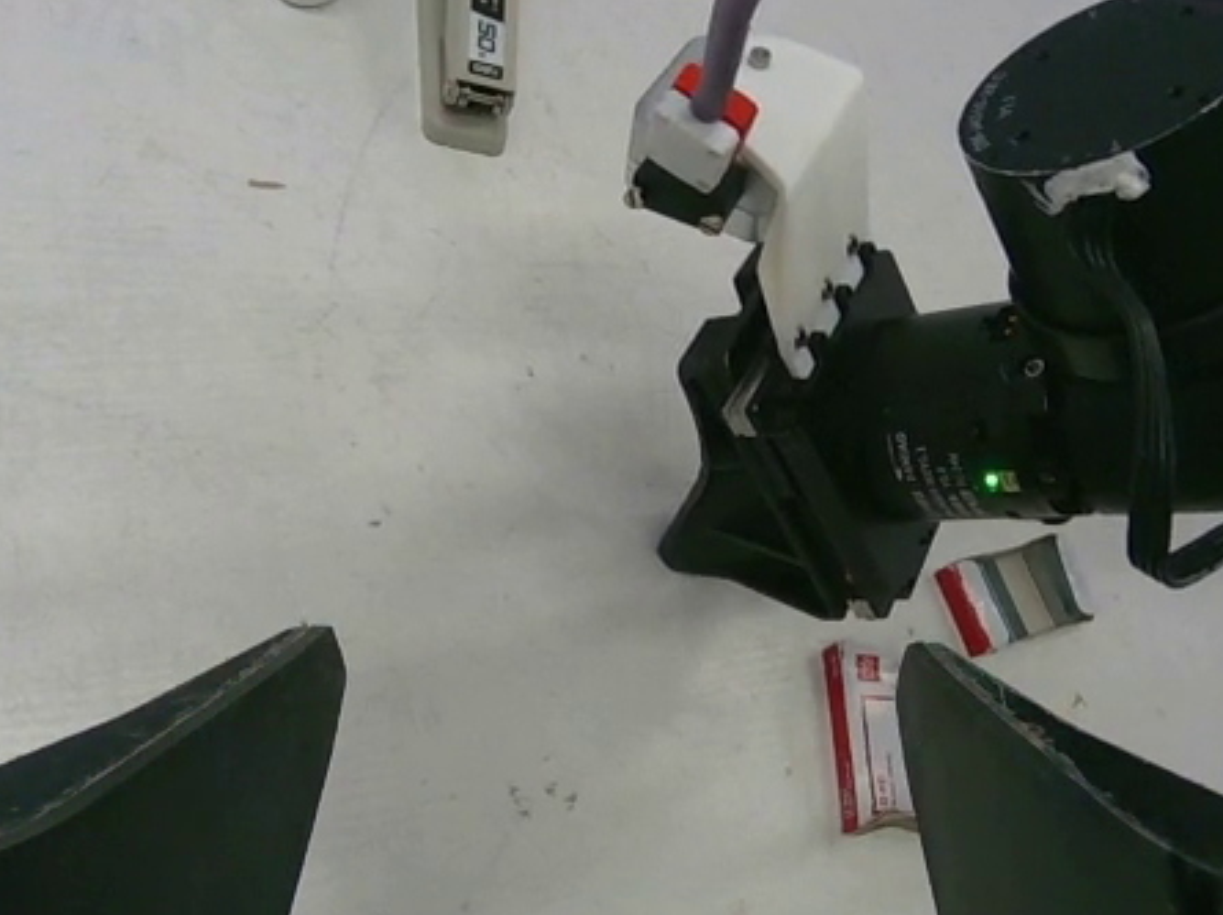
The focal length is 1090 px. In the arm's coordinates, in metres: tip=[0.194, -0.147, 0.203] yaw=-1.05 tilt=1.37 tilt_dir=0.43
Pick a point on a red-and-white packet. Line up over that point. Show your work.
Red-and-white packet: at (861, 677)
Spot straight below the gripper: (349, 866)
Gap right in the picture: about 0.169 m
Gap up in the picture: about 0.079 m
Picture right, in the arm's axes = (cos(yaw), sin(yaw)) = (cos(-1.05), sin(-1.05)) = (0.498, -0.867)
Picture up, in the arm's axes = (-sin(yaw), cos(yaw)) = (0.867, 0.498)
Move = gap right * picture right + gap up * picture up = 0.169 * (0.498, -0.867) + 0.079 * (0.867, 0.498) = (0.153, -0.107) m
New position = tip + move = (0.194, -0.147) + (0.153, -0.107) = (0.347, -0.254) m
Length of the move = sqrt(0.153^2 + (-0.107)^2) = 0.187 m
Already lined up (within 0.02 m)? 0.187 >= 0.02, so no
